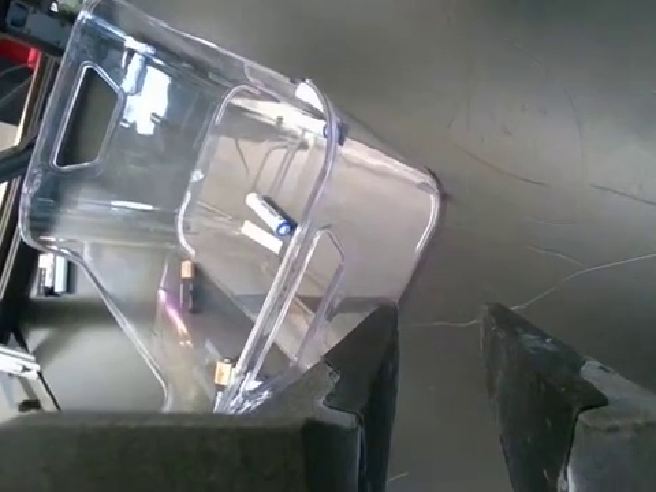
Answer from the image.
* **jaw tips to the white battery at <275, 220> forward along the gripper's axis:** 19.3 cm
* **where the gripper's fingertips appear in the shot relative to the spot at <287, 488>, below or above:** above
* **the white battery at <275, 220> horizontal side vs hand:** left
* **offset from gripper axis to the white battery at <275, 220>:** left 9.2 cm, down 3.1 cm
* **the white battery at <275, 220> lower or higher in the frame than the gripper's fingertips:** higher
